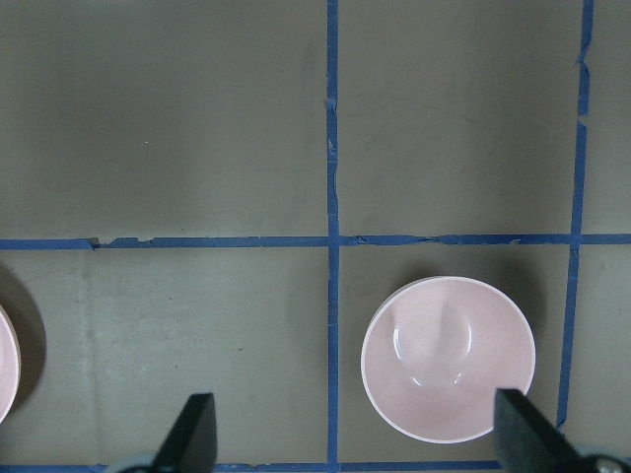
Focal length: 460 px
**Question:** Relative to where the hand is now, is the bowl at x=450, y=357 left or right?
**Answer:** right

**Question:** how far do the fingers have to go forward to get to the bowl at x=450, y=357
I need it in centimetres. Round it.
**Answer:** 29

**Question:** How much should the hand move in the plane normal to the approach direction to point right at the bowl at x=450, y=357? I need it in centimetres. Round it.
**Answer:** right by 12 / down by 9

